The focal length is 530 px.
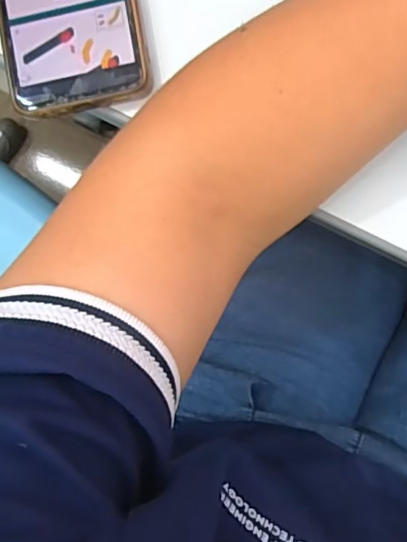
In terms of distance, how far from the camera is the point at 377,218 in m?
0.27

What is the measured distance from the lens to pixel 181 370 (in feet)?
0.66

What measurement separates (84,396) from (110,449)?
0.056 ft

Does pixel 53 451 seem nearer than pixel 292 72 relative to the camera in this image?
Yes

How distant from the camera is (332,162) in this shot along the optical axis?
218 mm

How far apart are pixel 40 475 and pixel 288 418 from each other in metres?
0.28

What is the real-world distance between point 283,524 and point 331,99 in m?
0.19

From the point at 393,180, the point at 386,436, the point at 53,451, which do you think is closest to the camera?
the point at 53,451

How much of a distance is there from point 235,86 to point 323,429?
276 mm

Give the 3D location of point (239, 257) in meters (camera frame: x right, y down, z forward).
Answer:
(0.017, -0.006, 0.237)

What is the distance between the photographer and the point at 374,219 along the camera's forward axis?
268mm

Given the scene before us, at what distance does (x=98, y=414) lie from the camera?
0.16 m

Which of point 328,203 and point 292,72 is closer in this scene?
point 292,72

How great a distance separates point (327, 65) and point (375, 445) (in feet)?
0.96

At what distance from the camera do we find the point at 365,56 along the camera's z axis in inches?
7.37

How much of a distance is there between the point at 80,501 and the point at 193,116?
0.458 ft

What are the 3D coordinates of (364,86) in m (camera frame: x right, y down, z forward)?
(0.060, -0.068, 0.192)

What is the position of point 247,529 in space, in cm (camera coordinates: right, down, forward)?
(2.0, 11.4, 22.9)

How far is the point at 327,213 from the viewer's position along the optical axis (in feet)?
0.89

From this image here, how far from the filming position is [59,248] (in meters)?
0.19

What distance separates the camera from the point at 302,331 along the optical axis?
0.40 m

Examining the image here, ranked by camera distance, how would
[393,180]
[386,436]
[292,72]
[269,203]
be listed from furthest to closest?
1. [386,436]
2. [393,180]
3. [269,203]
4. [292,72]

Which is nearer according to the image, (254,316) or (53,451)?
(53,451)
